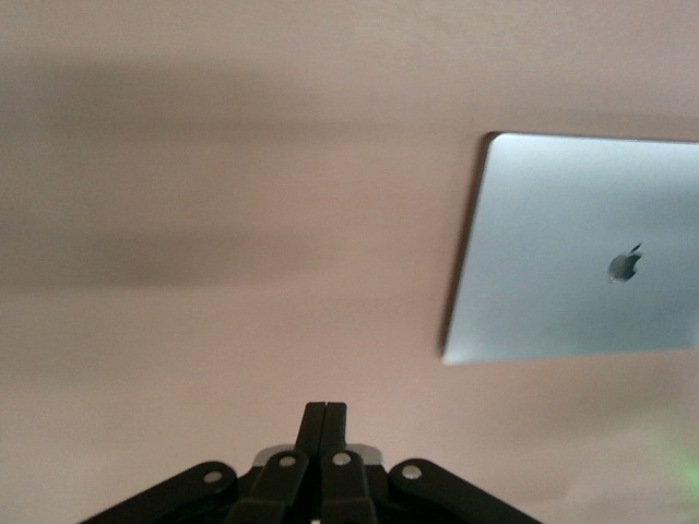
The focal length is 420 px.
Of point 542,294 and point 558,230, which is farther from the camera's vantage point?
point 542,294

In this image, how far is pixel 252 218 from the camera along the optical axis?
0.993 feet

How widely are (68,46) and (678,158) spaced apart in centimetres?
43.5

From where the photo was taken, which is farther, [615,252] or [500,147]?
[615,252]

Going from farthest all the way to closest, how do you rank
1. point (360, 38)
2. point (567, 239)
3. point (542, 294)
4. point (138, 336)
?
point (542, 294) > point (567, 239) > point (138, 336) > point (360, 38)

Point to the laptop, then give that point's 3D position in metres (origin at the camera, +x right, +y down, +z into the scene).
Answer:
(578, 251), at (0.194, -0.013, 0.363)

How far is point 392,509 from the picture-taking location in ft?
0.352

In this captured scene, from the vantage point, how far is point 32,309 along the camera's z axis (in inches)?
12.03

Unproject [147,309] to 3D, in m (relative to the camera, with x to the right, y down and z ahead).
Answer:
(-0.157, 0.033, 0.322)

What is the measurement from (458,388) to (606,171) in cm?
23.8

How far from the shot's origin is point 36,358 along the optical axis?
325mm

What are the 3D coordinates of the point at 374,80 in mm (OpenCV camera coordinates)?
(14, -120, 272)

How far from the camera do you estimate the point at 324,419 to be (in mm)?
145

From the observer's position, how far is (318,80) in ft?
0.872

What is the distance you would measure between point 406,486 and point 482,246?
10.41 inches

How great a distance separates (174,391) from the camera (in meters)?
0.365

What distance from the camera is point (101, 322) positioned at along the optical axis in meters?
0.321

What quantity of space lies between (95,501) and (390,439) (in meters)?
0.299
